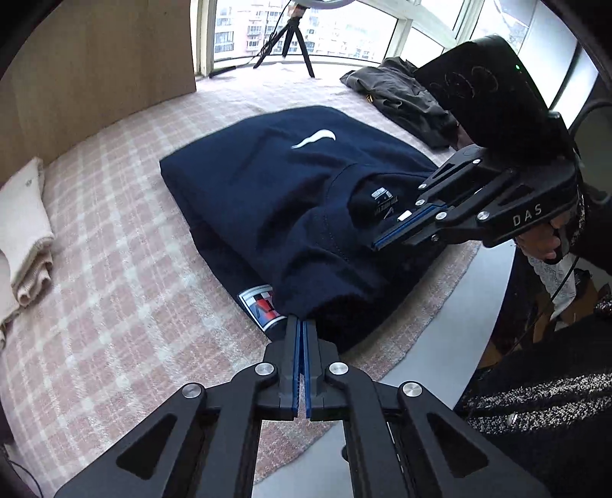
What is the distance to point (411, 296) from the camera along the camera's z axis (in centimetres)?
19.4

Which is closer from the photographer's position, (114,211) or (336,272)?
(336,272)

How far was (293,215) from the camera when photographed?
0.553 ft

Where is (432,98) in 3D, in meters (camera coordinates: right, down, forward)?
(0.304, -0.373, 0.389)

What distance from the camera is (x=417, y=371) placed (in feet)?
0.527

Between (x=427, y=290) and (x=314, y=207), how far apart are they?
13.3 centimetres

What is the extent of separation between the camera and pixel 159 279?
0.582ft

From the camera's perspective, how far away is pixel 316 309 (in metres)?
0.122

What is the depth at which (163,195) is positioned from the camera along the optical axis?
225 mm

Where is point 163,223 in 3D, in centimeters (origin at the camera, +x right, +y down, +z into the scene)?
(-14.0, -3.6, 20.6)

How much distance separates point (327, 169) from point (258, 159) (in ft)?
0.218

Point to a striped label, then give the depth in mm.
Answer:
(261, 306), 144 mm

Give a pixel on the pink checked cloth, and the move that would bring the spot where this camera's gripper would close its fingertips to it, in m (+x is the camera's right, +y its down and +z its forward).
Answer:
(115, 269), offset (-0.178, -0.025, 0.042)

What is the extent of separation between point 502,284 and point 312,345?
0.297 meters

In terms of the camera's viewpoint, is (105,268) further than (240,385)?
Yes

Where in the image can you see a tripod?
(290, 42)

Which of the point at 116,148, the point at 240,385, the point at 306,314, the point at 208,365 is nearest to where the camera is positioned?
the point at 240,385

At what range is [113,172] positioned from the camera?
23.3 cm

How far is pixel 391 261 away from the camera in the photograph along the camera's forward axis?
15.1 cm

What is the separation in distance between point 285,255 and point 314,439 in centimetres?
13.3

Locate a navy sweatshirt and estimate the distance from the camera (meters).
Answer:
[275, 198], 0.172 meters

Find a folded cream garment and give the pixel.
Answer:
(23, 229)
